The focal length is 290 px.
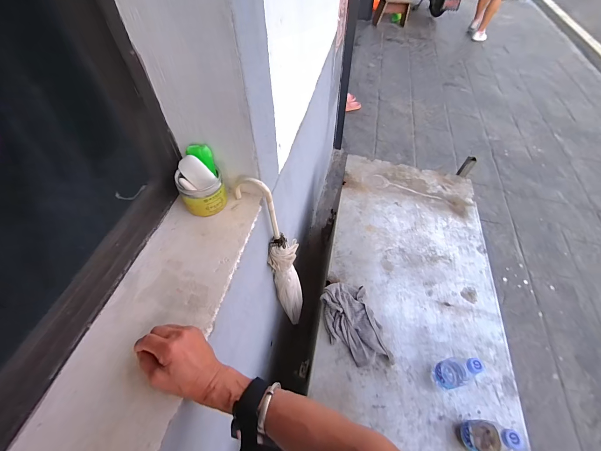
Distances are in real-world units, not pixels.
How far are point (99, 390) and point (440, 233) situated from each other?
3.574 feet

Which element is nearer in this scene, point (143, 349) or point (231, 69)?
point (143, 349)

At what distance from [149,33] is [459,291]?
3.455 ft

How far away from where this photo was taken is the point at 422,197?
120.8 cm

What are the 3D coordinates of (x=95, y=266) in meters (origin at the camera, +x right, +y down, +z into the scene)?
(-0.311, 0.062, 0.434)

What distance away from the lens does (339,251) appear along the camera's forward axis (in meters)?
1.00

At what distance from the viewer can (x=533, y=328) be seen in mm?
1530

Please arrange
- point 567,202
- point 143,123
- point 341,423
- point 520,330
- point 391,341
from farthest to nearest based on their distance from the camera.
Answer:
point 567,202
point 520,330
point 391,341
point 143,123
point 341,423

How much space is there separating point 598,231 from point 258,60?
9.072ft

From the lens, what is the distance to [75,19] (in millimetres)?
352

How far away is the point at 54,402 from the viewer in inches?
14.98

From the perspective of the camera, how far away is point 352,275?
943 millimetres

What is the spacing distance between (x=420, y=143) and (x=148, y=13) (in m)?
2.40

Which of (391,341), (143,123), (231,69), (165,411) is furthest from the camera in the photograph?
(391,341)

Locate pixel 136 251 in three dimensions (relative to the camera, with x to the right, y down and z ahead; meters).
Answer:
(-0.293, 0.046, 0.509)

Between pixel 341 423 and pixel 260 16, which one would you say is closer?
pixel 341 423

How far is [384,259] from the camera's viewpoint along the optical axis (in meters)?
1.00

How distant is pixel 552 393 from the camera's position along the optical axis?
1371 millimetres

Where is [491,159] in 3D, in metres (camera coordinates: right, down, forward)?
(1.621, -0.558, 2.428)

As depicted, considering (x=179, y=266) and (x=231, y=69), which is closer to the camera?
(x=231, y=69)

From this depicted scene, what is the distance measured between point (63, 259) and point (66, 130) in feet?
0.55

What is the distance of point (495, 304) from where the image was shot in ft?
3.09

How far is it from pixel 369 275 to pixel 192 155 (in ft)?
2.20
